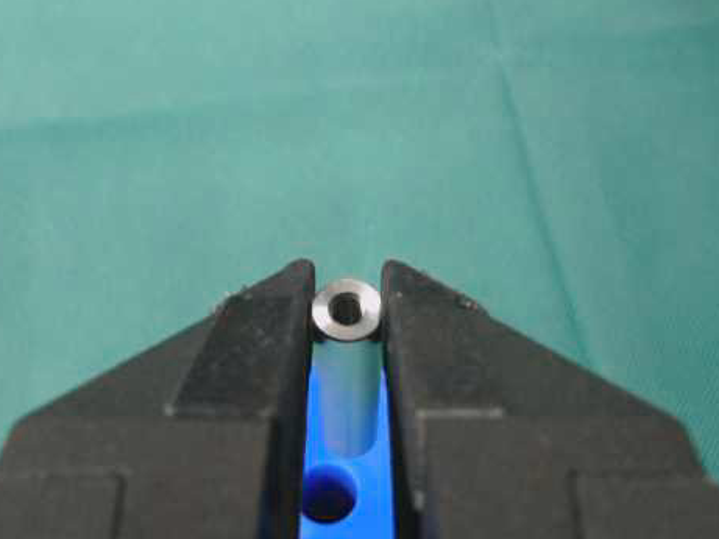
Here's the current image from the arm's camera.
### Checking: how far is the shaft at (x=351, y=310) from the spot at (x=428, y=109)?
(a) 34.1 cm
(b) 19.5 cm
(b) 19.5 cm

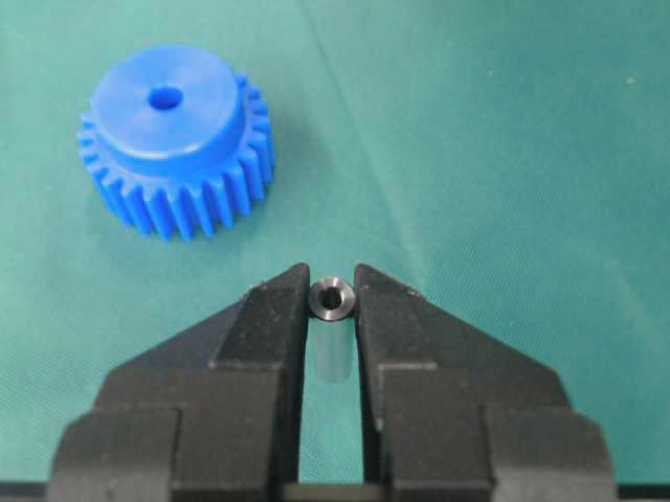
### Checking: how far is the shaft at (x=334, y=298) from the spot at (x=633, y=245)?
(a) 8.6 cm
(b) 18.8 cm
(b) 18.8 cm

